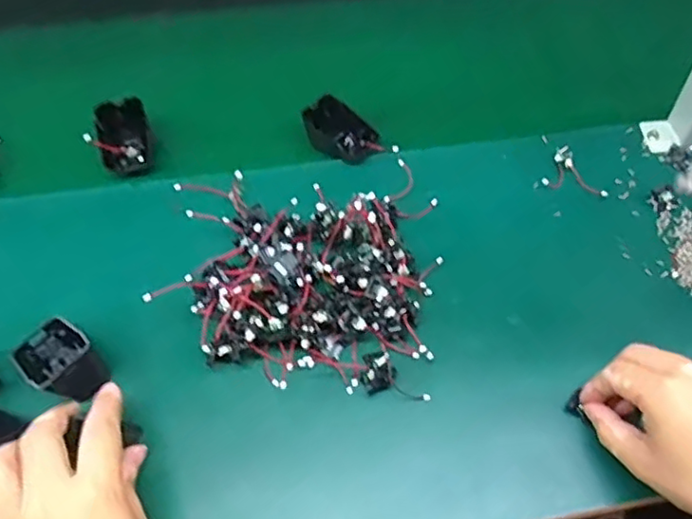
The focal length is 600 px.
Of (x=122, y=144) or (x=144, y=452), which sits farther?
(x=122, y=144)

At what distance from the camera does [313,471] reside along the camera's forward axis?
450 millimetres

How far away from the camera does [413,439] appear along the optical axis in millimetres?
455

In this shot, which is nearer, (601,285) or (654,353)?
(654,353)

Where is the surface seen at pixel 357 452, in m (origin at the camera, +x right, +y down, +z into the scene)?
(0.012, 0.144, 0.454)

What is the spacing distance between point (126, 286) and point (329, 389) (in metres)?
0.211

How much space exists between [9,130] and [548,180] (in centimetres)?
57.6

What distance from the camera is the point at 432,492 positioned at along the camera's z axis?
437 millimetres

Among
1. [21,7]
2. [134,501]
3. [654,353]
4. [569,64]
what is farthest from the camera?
[21,7]

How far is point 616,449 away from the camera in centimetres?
38.9

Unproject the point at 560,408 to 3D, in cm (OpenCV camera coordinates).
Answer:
(16.8, 11.6, 44.8)

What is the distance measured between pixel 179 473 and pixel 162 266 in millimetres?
186

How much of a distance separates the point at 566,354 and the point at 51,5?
102.3 centimetres

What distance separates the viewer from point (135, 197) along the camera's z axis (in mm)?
590

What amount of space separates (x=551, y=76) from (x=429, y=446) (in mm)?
730

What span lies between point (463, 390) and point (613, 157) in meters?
0.277

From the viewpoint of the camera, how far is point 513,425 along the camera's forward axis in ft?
1.469

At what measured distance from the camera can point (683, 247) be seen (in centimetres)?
49.5

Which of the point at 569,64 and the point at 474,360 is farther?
the point at 569,64

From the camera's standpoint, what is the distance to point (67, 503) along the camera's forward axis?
39.7cm

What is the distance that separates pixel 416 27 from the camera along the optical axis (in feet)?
3.578

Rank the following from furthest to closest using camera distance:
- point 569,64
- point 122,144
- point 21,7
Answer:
point 21,7 → point 569,64 → point 122,144

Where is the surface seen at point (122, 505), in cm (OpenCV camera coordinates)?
(-13.5, 15.5, 40.8)
